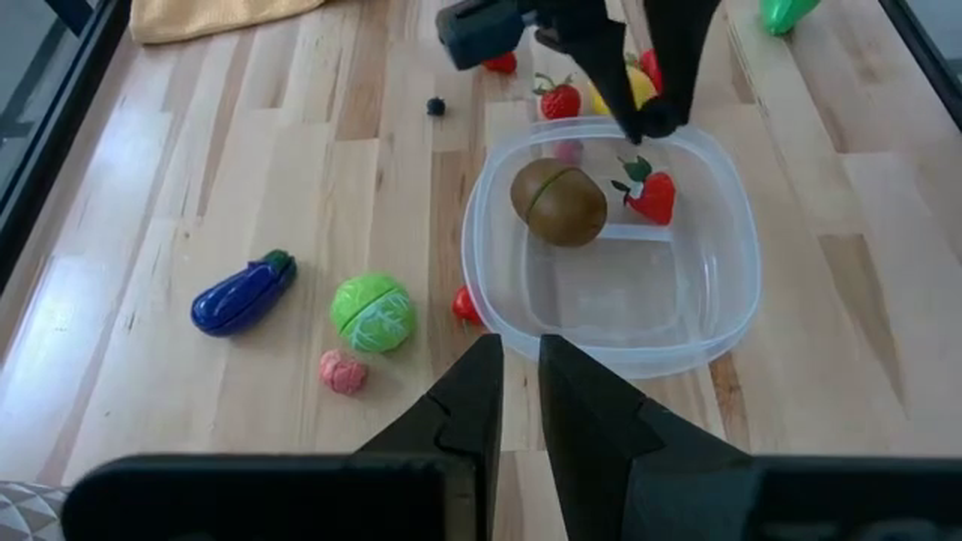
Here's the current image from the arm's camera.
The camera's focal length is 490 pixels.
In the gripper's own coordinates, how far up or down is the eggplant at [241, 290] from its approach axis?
6.2 cm down
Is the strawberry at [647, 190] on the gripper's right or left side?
right
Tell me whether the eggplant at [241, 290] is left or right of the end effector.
left
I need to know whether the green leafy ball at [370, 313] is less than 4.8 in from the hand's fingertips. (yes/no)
no
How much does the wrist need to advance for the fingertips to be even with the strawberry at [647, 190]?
23.6 cm
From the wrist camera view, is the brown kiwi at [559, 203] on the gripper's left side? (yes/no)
no
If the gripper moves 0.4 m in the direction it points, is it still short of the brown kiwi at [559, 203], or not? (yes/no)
no
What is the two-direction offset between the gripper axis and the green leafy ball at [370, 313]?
7.9 cm to the left; 6.6 cm down
